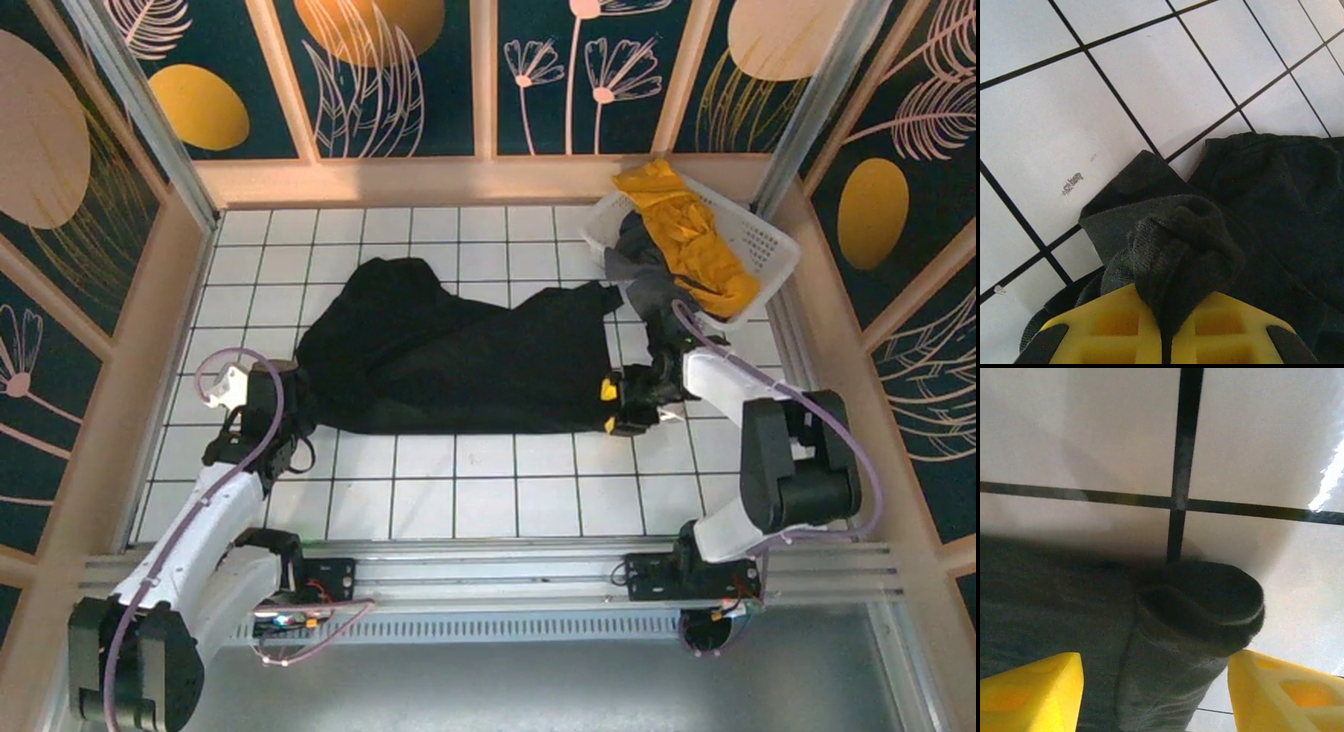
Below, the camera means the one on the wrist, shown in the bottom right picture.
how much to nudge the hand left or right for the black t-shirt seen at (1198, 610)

Right: 1.3 cm

